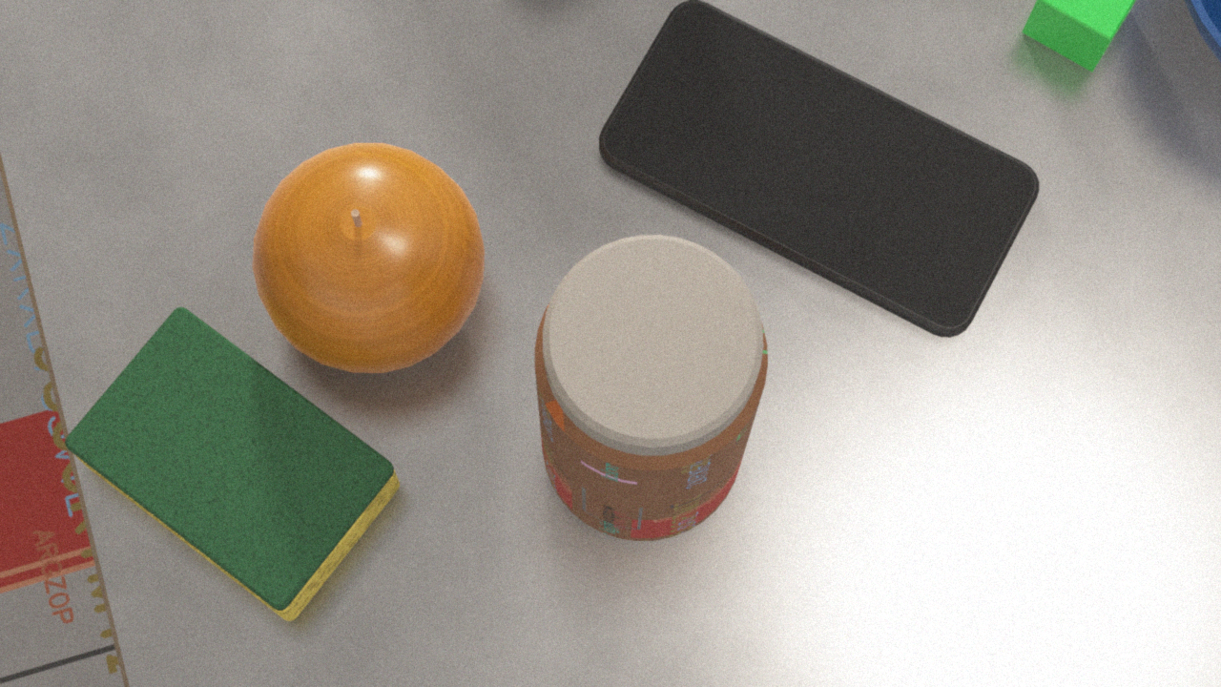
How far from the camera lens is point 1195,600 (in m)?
0.735

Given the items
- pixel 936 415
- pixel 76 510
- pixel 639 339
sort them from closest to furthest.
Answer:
pixel 639 339, pixel 936 415, pixel 76 510

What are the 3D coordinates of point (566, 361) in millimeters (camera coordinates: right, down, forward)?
(-13, 5, 615)

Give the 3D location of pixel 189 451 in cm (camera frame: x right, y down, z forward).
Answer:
(-14.0, 3.6, 71.6)

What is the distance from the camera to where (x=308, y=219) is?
2.284 feet

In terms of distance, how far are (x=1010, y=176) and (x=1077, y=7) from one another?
6.4 centimetres

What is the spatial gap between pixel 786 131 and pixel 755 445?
0.115 metres

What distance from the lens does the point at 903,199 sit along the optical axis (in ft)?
2.510

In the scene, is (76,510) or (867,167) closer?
(867,167)

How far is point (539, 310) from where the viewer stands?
761mm

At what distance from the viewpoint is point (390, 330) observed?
0.700 meters

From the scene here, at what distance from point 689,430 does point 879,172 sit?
195mm

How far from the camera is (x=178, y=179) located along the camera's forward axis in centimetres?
77.3

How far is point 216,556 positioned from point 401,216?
128 millimetres

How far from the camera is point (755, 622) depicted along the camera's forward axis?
731 mm

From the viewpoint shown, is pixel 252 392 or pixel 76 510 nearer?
pixel 252 392

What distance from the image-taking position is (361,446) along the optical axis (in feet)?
2.352
